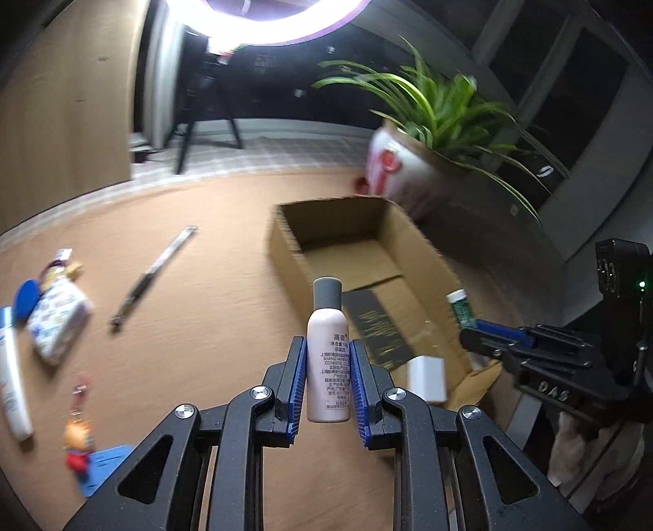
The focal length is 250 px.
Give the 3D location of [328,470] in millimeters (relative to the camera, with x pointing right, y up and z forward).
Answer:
(0, -164, 169)

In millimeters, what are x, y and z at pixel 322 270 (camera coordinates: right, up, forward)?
(-6, 9, 289)

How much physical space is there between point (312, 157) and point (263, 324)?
0.379m

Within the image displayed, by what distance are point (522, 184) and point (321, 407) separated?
1.693 metres

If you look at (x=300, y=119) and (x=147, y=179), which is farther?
(x=300, y=119)

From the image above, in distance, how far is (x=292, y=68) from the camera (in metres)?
0.408

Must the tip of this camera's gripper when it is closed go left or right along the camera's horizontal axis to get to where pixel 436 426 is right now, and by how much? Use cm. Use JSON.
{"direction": "right", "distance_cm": 3.4}

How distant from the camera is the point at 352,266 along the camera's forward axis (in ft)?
1.012

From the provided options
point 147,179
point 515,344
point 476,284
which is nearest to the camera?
point 515,344

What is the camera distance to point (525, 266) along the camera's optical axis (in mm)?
568

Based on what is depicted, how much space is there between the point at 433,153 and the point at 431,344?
0.243 metres

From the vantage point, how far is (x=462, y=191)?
0.687 metres

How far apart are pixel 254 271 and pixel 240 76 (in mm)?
432

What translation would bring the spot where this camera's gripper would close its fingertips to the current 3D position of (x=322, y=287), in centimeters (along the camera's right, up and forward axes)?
(-0.3, 3.0, 0.3)

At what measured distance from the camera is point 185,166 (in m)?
0.331

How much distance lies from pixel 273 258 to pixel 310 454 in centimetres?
19.9

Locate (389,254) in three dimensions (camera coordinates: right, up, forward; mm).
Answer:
(86, 33, 341)

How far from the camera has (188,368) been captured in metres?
0.184

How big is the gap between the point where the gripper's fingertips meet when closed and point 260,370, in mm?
107

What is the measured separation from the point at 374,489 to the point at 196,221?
354 mm

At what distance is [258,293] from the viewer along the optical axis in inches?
9.93

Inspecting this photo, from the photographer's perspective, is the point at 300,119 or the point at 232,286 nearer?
the point at 232,286

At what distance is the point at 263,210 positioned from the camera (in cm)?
32.8

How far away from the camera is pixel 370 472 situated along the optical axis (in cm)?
17.6

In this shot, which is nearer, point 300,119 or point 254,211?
point 254,211

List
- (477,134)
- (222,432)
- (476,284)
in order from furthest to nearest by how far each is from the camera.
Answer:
(476,284) → (477,134) → (222,432)

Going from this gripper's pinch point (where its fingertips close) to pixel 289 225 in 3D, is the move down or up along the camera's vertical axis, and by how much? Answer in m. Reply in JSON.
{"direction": "up", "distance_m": 0.093}
